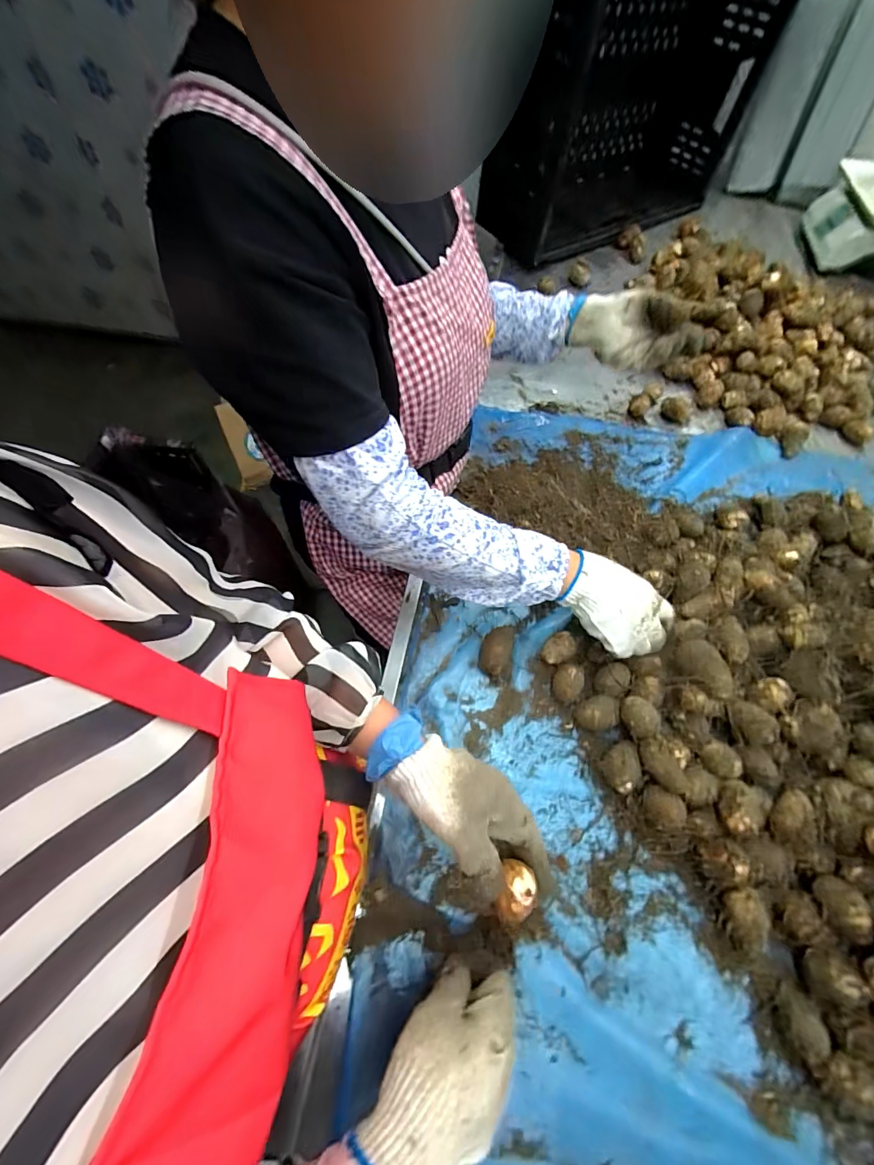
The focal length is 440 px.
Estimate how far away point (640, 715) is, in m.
0.47
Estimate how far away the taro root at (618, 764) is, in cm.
48.0
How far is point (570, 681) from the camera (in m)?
0.51
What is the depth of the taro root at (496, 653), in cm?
54.7
